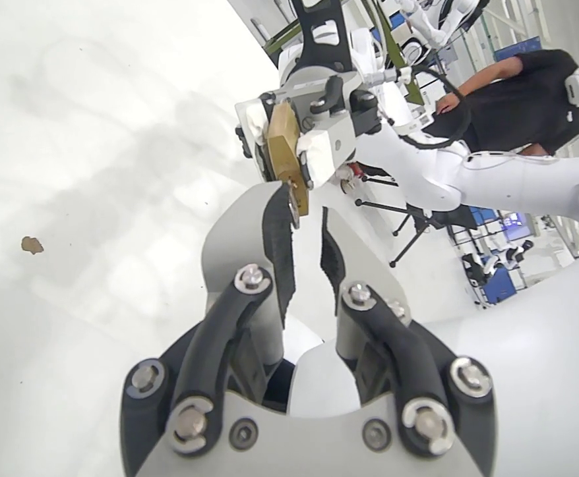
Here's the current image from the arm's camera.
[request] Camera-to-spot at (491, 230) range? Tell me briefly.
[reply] That's 507.1 cm.
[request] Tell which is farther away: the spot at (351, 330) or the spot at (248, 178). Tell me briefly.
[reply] Farther: the spot at (248, 178)
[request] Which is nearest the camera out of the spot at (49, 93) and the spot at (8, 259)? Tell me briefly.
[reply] The spot at (8, 259).
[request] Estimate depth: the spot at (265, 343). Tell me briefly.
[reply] Approximately 8.7 cm.
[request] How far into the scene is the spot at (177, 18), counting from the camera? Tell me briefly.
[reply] About 43.5 cm from the camera.
